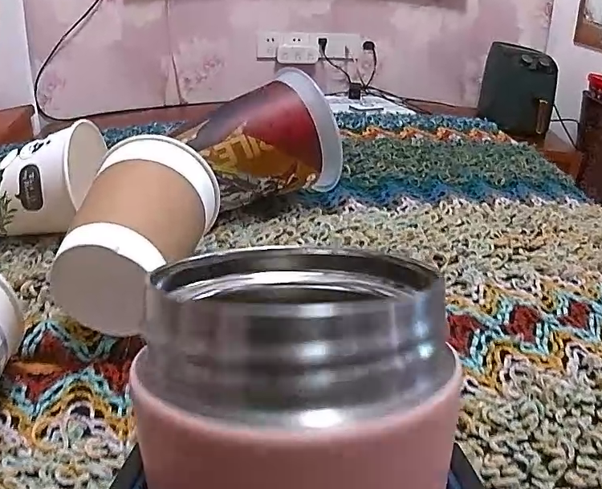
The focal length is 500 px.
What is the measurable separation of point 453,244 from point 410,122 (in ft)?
0.791

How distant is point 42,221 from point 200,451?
252 mm

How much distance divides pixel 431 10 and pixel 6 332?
168.4 centimetres

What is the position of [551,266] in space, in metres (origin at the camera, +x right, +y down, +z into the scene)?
(0.156, 0.009, 0.281)

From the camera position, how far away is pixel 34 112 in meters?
1.362

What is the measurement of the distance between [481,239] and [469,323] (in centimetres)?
9.4

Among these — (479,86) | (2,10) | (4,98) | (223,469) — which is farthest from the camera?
(479,86)

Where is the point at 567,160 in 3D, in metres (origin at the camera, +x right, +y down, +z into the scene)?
(0.875, -0.306, 1.454)

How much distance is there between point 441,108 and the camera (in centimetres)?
163.8

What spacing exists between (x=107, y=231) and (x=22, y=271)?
4.35 inches

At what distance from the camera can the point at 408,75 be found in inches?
64.49

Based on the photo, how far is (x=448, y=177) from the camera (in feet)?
1.268

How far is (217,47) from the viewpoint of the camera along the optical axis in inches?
58.22

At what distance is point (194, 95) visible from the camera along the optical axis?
1551 mm

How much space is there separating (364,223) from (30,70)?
1403 millimetres

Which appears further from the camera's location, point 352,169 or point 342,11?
point 342,11

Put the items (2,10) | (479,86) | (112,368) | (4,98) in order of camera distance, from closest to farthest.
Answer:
(112,368) → (2,10) → (4,98) → (479,86)

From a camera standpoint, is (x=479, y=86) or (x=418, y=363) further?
(x=479, y=86)

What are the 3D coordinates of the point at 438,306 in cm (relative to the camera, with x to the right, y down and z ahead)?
(2.4, 1.0, 8.2)

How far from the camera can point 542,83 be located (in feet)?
4.608

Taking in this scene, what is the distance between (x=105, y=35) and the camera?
137.3cm

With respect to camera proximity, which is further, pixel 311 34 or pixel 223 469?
pixel 311 34

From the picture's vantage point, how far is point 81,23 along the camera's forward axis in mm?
1333
